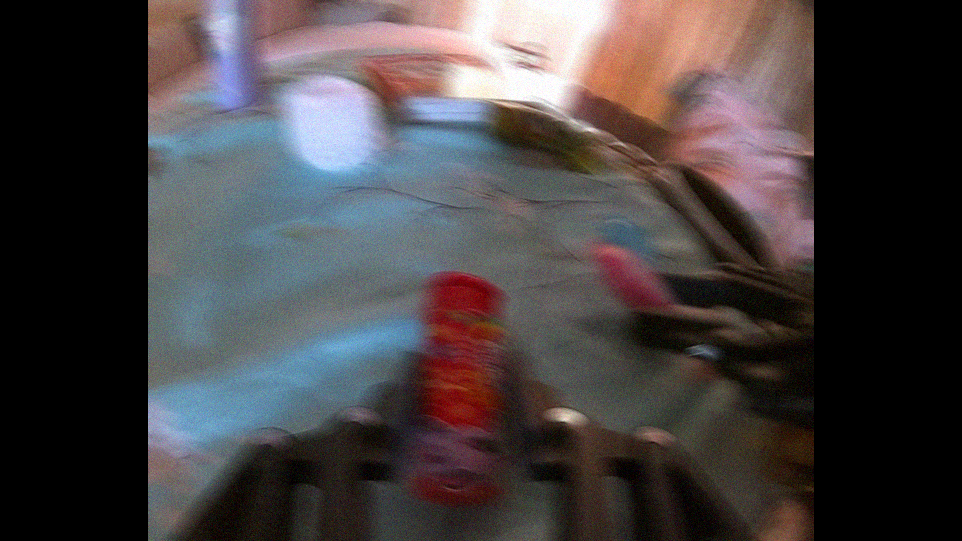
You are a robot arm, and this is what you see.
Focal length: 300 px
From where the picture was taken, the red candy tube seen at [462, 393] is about 93 millimetres away.
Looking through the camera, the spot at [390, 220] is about 169 millimetres away.
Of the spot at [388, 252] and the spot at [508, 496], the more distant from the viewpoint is the spot at [388, 252].
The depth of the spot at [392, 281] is 144 millimetres.
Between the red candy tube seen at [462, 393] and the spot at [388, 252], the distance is 90 millimetres.
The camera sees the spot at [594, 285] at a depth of 176 millimetres.
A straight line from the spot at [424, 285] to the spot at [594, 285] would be 102 millimetres long.
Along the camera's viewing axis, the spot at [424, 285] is 148 millimetres out.
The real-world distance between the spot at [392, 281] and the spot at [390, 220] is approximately 44 millimetres.
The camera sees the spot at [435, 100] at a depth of 227 millimetres.
